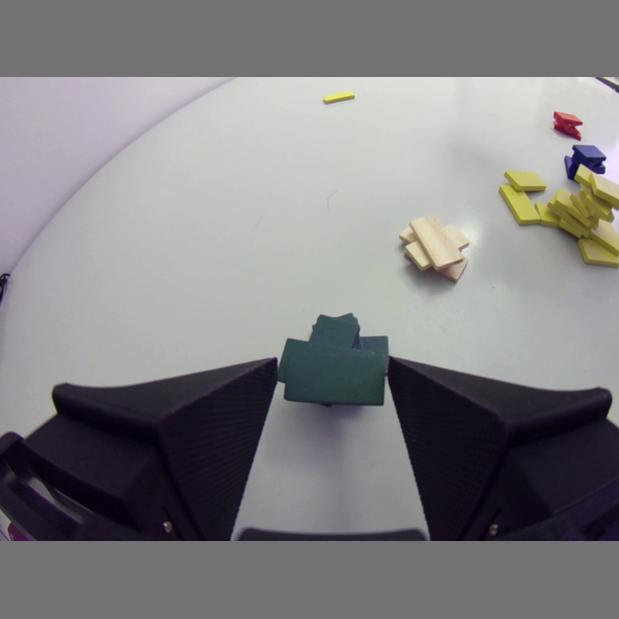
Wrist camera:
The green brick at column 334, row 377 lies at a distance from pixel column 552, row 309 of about 5.7 inches.
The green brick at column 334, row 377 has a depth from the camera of 5.1 inches.
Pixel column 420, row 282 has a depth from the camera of 6.8 inches.
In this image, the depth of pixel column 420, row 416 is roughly 3.6 inches.
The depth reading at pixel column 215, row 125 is 14.9 inches.
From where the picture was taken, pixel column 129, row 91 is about 16.0 inches away.
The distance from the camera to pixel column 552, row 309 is 5.5 inches.
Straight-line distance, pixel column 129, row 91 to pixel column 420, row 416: 28.7 inches.
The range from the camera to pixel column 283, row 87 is 15.9 inches.
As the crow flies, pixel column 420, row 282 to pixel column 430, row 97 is 12.0 inches.
